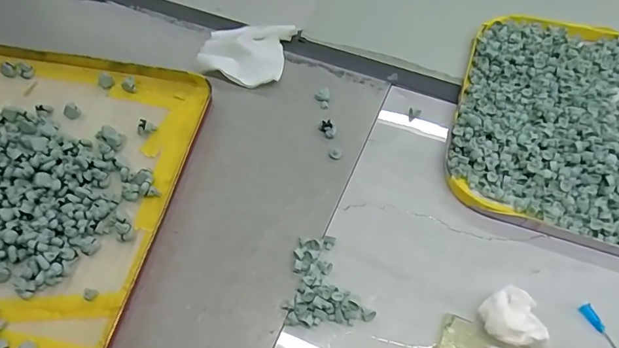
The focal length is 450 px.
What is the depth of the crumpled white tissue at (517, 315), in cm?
27.2
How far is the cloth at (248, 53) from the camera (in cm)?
39.7
